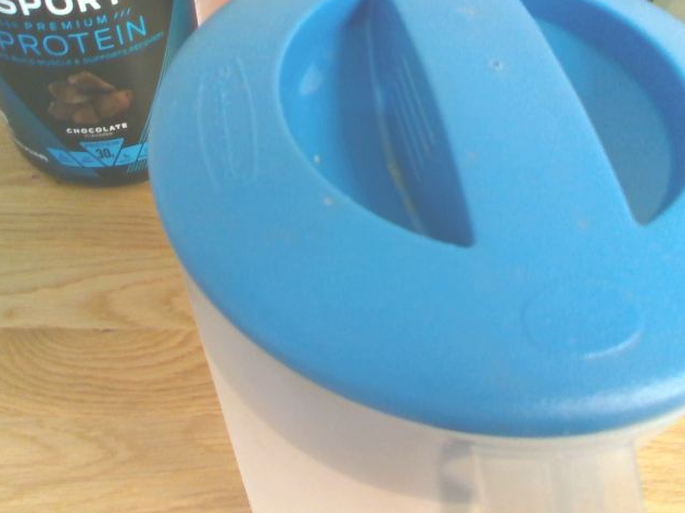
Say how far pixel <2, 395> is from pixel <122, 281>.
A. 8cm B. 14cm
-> A.
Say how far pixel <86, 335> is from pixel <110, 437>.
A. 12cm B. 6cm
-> B.
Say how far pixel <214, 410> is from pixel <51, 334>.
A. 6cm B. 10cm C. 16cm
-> B.
